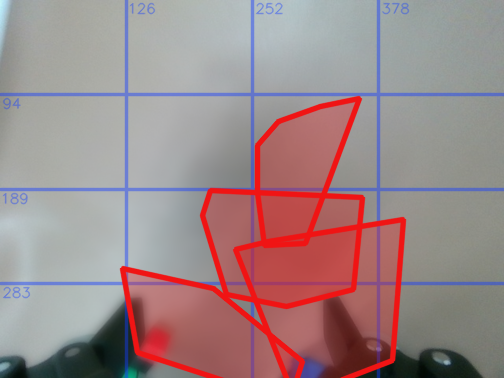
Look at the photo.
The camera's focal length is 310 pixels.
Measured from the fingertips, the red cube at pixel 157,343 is 16.7 inches away.
